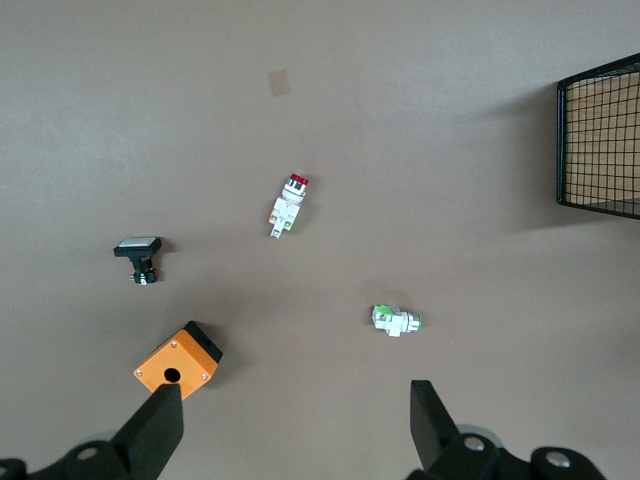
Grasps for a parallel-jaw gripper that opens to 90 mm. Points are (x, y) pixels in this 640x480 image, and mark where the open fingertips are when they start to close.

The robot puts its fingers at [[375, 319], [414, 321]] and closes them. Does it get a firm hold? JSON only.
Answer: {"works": false, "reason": "too_narrow"}

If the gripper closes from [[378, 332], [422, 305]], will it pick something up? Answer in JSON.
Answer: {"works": true}

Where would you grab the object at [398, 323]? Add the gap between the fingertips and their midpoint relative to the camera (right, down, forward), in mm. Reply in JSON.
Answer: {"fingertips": [[366, 311], [424, 322]], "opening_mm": 84, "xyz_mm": [101, 101, 542]}

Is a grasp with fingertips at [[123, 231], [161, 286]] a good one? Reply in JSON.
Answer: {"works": true}

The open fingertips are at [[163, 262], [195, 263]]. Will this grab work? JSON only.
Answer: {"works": false, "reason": "misses"}

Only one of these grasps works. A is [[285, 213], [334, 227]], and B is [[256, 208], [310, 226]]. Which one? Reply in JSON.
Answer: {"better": "B", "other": "finger_hits_object"}

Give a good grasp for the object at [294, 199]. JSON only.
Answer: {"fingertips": [[270, 198], [306, 212]]}

